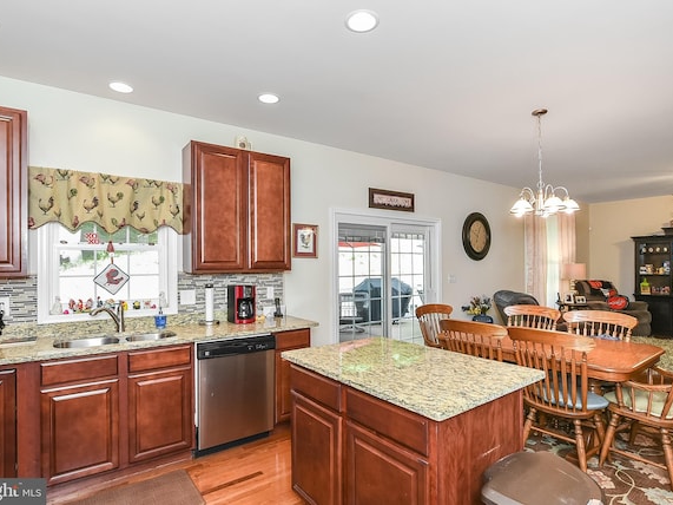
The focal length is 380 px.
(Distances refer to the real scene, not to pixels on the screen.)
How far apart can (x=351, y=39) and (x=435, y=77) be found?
2.43 feet

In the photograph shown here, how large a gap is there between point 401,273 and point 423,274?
1.61 ft

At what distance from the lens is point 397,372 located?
185 cm

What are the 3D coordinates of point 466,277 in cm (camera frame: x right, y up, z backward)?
(196, -38, -573)

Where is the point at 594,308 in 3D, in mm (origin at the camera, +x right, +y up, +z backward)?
(4317, -937, -6308)

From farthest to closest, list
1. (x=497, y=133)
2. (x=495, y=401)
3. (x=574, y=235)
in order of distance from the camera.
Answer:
(x=574, y=235), (x=497, y=133), (x=495, y=401)

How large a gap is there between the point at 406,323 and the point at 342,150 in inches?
94.4

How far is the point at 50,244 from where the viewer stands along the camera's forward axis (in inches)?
112

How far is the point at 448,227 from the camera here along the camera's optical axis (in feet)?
18.1

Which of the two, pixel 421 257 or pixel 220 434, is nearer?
pixel 220 434

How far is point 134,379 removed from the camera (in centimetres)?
259

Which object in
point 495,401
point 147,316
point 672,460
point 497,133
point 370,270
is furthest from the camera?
point 370,270

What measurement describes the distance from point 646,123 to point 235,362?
13.7 ft

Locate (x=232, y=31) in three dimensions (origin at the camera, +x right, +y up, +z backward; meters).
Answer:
(-0.57, 1.23, -2.12)

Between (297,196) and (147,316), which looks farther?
(297,196)

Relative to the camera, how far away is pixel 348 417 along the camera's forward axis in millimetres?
1812

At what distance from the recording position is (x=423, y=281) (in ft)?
17.5

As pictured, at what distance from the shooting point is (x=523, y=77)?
261 cm

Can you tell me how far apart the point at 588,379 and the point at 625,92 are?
213cm

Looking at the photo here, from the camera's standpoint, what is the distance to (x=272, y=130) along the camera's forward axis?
3744 mm

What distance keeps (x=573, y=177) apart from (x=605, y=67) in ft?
11.8

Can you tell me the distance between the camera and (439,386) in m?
1.63

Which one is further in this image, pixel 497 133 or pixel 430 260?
pixel 430 260
